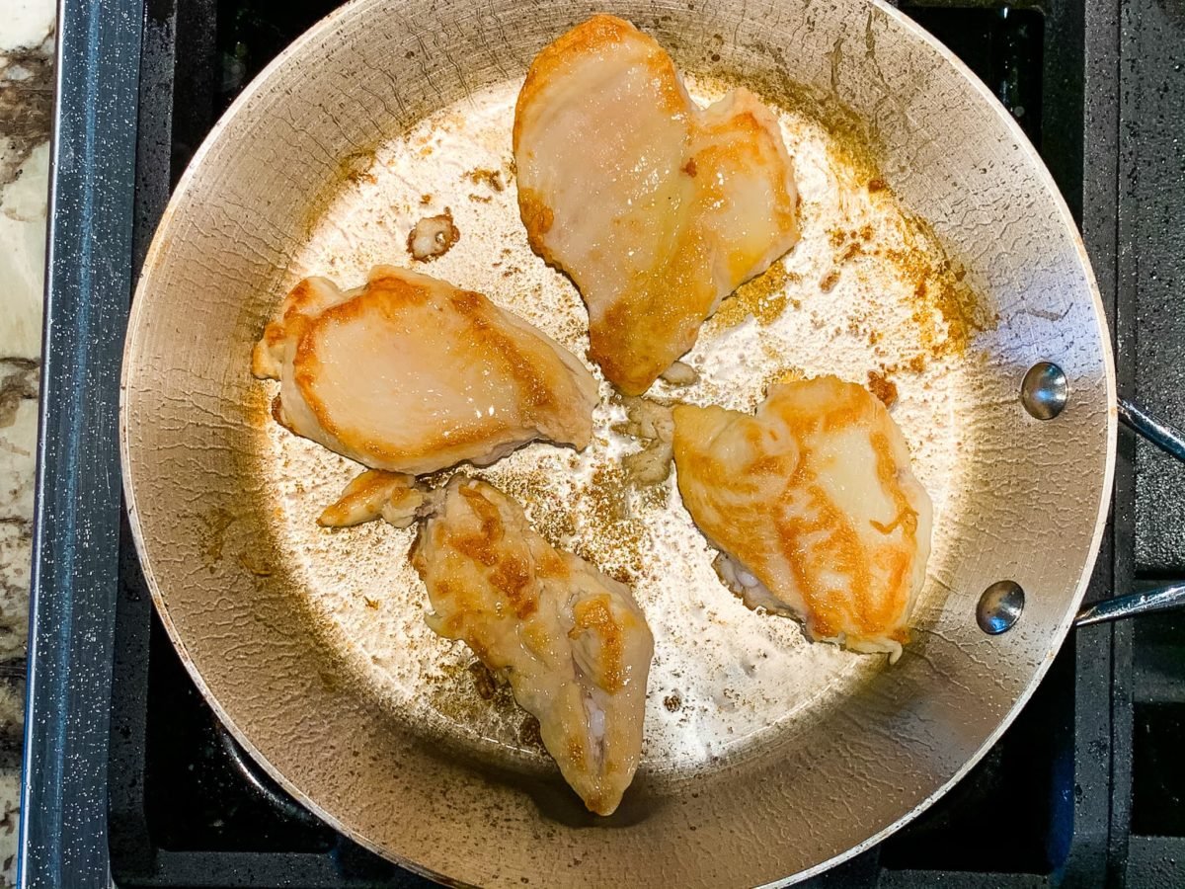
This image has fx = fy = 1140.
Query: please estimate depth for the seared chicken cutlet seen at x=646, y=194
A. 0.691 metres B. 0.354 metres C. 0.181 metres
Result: B
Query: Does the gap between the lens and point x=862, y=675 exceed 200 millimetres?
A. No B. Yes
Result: B
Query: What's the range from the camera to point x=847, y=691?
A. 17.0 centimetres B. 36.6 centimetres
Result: B
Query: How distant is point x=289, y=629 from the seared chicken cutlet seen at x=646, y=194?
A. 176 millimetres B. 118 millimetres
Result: A
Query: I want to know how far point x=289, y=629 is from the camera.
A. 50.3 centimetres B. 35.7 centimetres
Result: B
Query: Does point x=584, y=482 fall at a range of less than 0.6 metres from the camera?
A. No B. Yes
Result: B
